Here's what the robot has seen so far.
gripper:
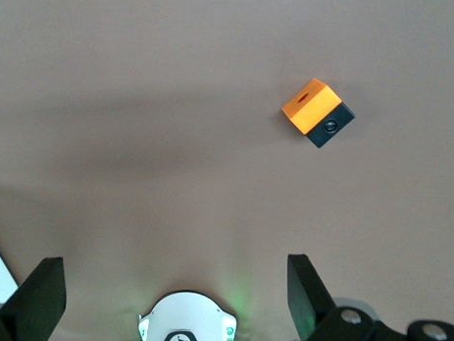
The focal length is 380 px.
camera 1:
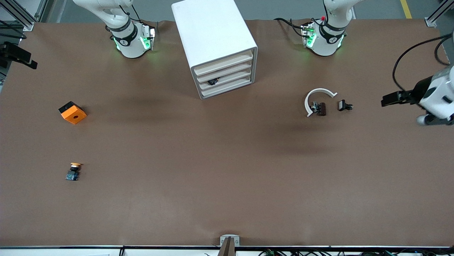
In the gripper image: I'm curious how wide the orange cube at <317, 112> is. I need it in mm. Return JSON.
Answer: {"estimate_mm": 72}
